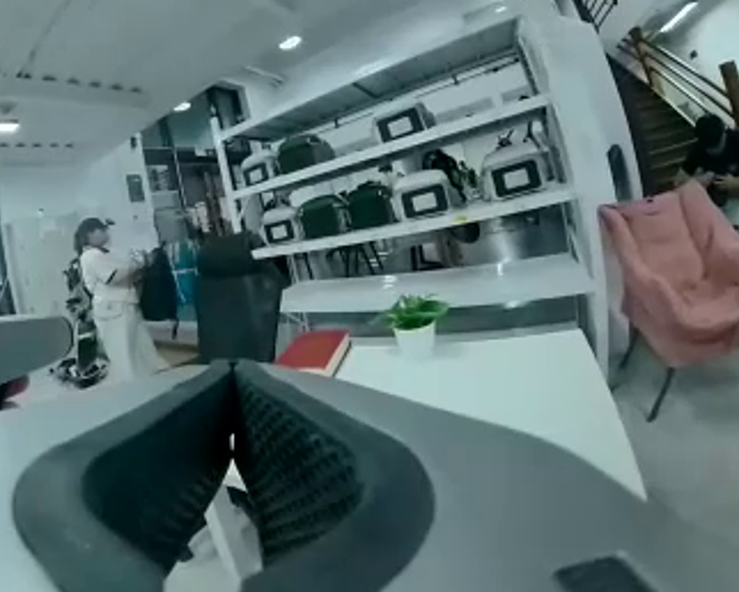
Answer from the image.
Q: farther from camera: pixel (255,30) or pixel (411,198)?
A: pixel (255,30)
Q: I'd like to know the distance between pixel (292,17) and pixel (111,92). Give it in feet.
A: 6.5
Q: Depth comparison between pixel (292,17) and pixel (67,226): which is farther?
A: pixel (67,226)
Q: State how much farther from the camera pixel (131,232) is than pixel (51,67). Give it in feet.
A: 8.7
Q: Distance of pixel (111,92) from the lens? Give it in feet.
A: 7.4
Q: Pixel (51,67) and pixel (411,198): distance? Give it in feet.
A: 9.7
